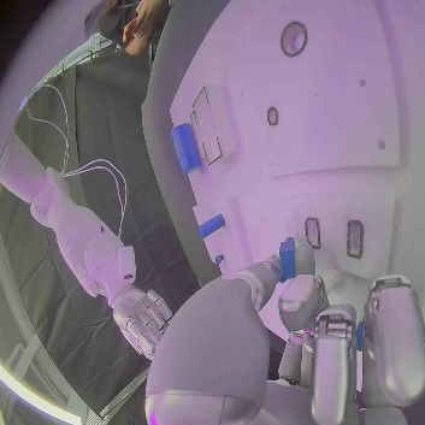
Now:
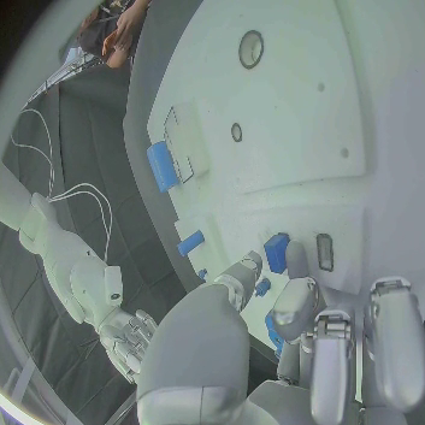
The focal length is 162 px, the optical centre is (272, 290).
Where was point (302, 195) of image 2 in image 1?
[335, 182]
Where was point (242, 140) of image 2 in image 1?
[278, 124]
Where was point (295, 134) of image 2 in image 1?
[334, 122]
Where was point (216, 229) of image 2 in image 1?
[239, 213]
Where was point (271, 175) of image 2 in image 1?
[306, 160]
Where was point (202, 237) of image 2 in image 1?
[223, 221]
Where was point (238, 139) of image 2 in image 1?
[274, 122]
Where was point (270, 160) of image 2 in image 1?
[306, 145]
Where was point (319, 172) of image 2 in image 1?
[355, 161]
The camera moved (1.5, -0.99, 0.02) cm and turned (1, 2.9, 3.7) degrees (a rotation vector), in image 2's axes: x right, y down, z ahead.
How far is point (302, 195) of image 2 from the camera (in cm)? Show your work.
Match in image 1: (335, 182)
Lens distortion: too large to triangulate
Depth by eye ≈ 10.4 cm
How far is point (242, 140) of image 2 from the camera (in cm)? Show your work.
Match in image 1: (278, 124)
Lens distortion: too large to triangulate
Depth by eye ≈ 10.2 cm
